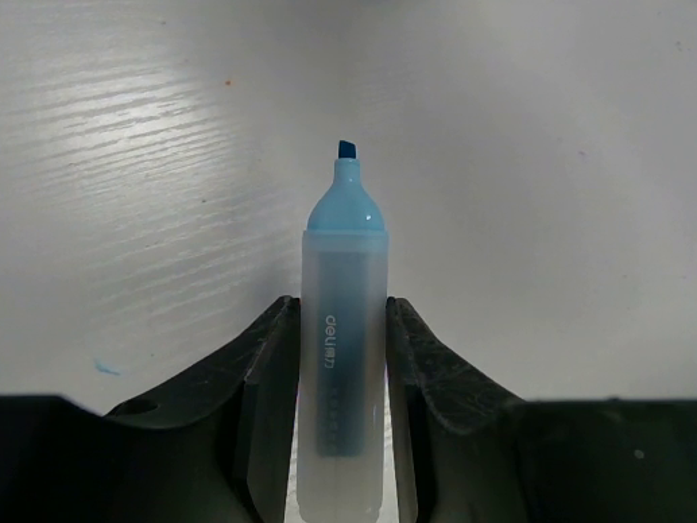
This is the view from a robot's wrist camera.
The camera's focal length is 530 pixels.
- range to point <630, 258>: 26.7 cm
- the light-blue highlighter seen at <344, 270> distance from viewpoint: 14.1 cm
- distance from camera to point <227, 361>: 9.7 cm
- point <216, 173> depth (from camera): 17.3 cm
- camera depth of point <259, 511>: 8.6 cm
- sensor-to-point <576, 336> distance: 24.2 cm
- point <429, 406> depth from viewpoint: 7.2 cm
